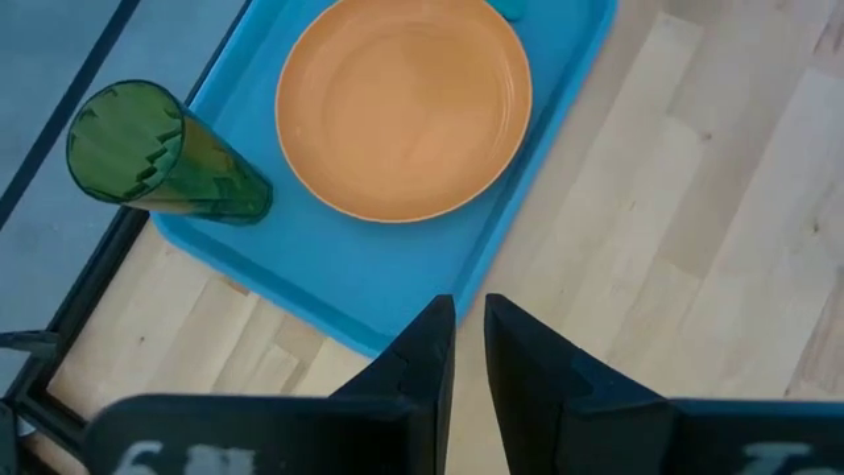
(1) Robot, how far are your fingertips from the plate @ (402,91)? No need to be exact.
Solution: approximately 37 centimeters
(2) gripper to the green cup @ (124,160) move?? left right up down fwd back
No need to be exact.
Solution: 25 centimeters to the left; 0 centimeters up; 23 centimeters forward
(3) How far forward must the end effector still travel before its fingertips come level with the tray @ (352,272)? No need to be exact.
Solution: approximately 29 centimeters
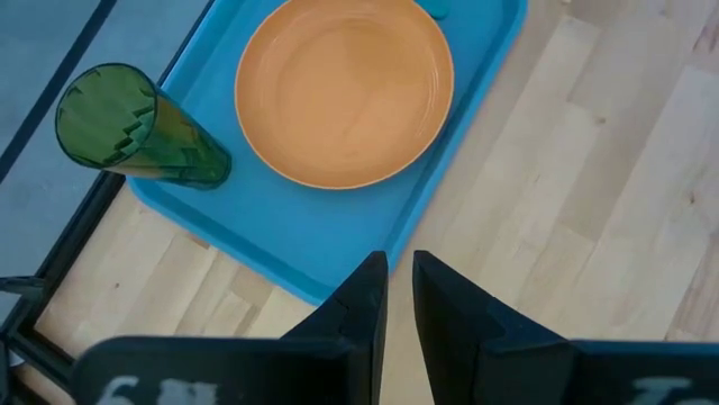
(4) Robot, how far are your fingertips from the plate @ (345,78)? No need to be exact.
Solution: approximately 37 centimeters
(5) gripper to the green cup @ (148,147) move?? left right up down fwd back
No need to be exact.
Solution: 18 centimeters to the left; 0 centimeters up; 19 centimeters forward
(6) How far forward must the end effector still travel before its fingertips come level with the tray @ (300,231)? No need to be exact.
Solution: approximately 29 centimeters
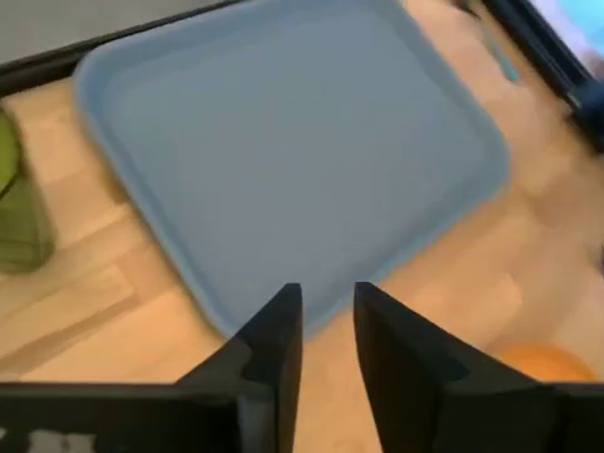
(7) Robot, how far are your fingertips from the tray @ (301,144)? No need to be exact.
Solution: approximately 37 centimeters
